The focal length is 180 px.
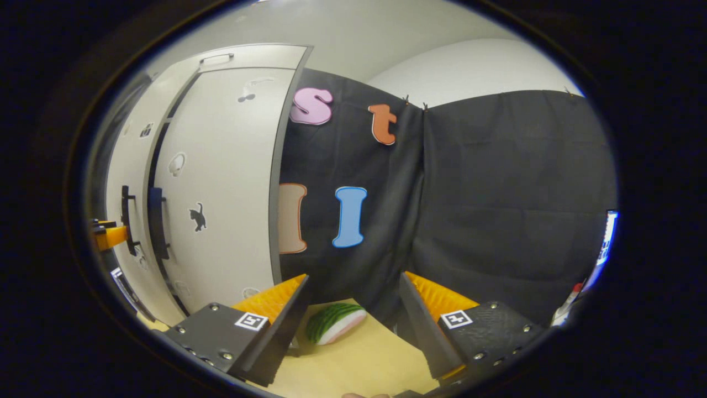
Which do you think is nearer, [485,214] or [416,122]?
[485,214]

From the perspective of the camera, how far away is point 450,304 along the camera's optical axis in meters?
0.08

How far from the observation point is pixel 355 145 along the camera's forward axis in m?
0.76

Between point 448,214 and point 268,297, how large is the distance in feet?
2.92

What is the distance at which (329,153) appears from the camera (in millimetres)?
715

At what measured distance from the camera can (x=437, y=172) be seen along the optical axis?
2.909ft

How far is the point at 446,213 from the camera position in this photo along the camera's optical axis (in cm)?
81.7

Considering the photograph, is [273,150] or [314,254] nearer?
[273,150]

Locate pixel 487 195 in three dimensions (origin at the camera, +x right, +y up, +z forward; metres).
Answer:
(0.615, 0.036, 0.646)

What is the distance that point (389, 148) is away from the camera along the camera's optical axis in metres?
0.86

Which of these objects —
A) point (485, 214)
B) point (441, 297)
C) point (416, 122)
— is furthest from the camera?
point (416, 122)

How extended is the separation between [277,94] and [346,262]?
30.28 inches

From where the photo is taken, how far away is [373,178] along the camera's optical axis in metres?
0.82

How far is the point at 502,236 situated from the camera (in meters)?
0.56

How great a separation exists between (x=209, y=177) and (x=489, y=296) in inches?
41.96

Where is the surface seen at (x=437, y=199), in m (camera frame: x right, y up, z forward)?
(0.441, 0.015, 0.870)

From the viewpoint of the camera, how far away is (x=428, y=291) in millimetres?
108

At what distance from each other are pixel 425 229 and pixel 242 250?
34.51 inches

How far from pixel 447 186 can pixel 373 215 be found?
42.8cm

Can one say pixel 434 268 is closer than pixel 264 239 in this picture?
No

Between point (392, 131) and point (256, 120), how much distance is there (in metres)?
0.76

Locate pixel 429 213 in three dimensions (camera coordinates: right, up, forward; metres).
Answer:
(0.410, -0.066, 0.896)

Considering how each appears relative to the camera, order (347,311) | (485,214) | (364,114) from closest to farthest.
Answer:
(347,311) < (485,214) < (364,114)
